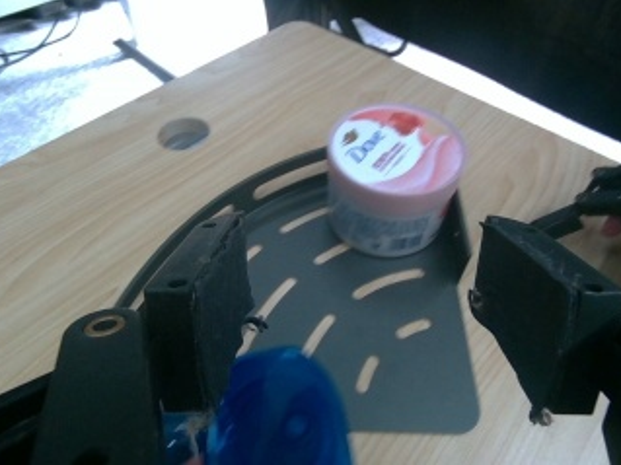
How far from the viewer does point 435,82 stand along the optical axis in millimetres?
465

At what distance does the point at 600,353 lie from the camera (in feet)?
0.23

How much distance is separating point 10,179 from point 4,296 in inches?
5.00

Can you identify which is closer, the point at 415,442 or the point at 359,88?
the point at 415,442

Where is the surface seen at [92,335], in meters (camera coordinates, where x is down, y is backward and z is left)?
(0.016, -0.067, 0.034)

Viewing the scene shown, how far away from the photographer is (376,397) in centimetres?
25.4

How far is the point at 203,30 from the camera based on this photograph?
1.62m

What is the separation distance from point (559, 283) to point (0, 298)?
1.150 feet

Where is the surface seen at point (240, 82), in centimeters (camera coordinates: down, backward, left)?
(-16.5, -46.7, 7.7)

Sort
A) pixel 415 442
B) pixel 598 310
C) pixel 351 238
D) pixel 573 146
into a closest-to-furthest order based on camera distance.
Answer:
pixel 598 310, pixel 415 442, pixel 351 238, pixel 573 146

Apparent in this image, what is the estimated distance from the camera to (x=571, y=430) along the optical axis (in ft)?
0.79

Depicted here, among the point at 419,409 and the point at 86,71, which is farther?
the point at 86,71

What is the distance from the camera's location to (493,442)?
0.24 meters

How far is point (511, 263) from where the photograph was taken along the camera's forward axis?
0.09 m

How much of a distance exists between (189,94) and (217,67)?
57 millimetres

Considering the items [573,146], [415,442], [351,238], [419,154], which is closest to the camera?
[415,442]

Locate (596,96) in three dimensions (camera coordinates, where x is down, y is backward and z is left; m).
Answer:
(-0.348, -1.045, -0.731)

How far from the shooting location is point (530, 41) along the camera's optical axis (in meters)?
1.08

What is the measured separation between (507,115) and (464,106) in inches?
1.74

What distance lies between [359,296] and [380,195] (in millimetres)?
76

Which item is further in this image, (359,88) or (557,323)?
(359,88)

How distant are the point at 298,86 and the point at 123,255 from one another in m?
0.26

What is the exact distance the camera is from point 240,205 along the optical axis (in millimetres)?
327
